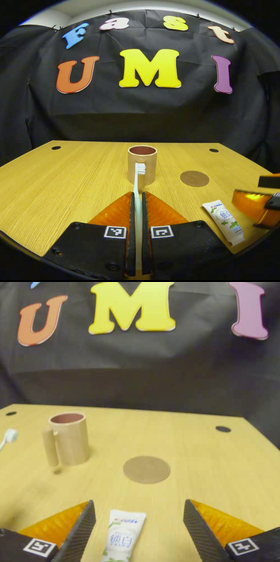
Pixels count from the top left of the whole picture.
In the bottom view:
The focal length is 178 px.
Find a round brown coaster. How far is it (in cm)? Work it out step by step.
Position in the image: (146, 469)
Opposite edges: (123, 469), (170, 469)
Apparent span = 170 - 123 = 47 px
Real span ≈ 9.2 cm
Depth = focal length * real span / apparent span = 178 * 9.2 / 47 = 34.8 cm
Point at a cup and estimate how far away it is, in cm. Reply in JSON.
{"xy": [68, 438], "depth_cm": 31.7}
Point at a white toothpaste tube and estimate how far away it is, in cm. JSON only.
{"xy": [118, 554], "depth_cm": 14.6}
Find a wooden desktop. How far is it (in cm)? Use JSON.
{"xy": [251, 482], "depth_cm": 27.9}
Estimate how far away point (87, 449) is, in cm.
36.1
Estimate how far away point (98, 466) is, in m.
0.342
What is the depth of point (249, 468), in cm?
32.6
